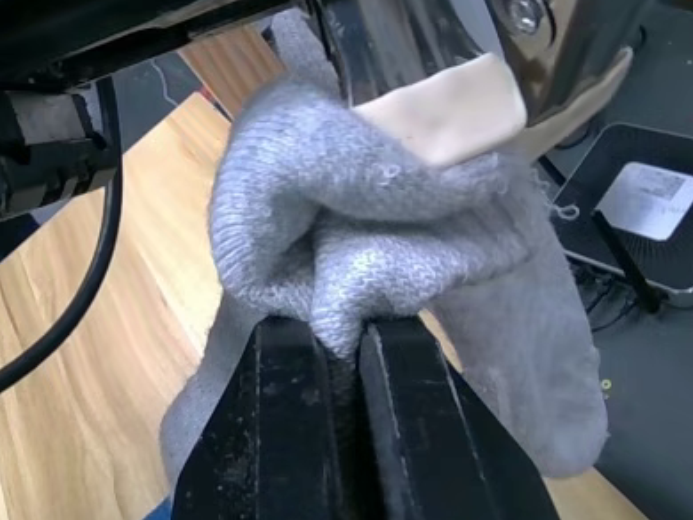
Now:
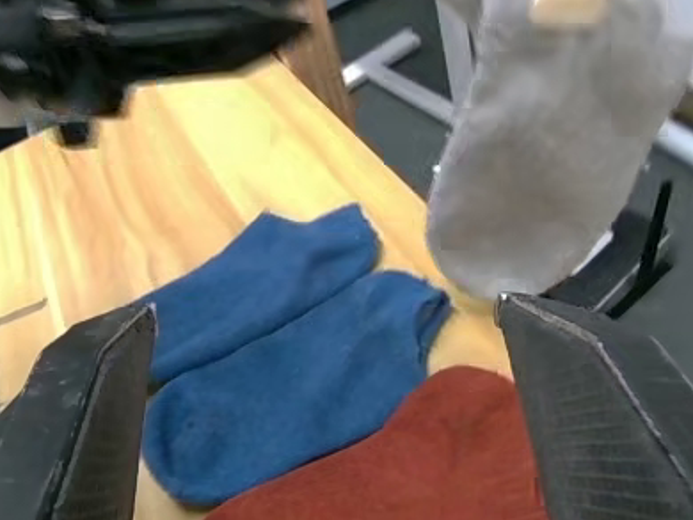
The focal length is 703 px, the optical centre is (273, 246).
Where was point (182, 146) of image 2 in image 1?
[138, 281]
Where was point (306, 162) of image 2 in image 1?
hidden
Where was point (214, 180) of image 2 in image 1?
[181, 333]
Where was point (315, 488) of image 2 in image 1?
out of view
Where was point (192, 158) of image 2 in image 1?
[152, 300]
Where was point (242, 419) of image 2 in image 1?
out of view
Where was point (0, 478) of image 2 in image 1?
on the gripper
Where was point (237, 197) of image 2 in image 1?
hidden
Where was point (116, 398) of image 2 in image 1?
on the gripper
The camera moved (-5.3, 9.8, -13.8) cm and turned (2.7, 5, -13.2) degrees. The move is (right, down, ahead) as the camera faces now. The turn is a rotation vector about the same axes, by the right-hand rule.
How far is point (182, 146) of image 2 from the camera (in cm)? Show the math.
In image 1: (138, 281)
Lens distortion: small
Corrected for the turn = (138, 281) rotated by (-2.7, -5, 13.2) degrees = (65, 275)
Shift in y = 275 - 146 = 129 px
Pixels from centre = 275 - 246 = 29 px
Depth = (focal length · move down - pixels from centre · move ahead) / shift = (703 · 9.8 - 29 · (-13.8)) / 129 = (6889.4 - (-400.2)) / 129 = 7289.6 / 129 = 56.5 cm
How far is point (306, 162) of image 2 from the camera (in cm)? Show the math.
In image 1: hidden, so can't triangulate
Estimated depth ≈ 49.8 cm
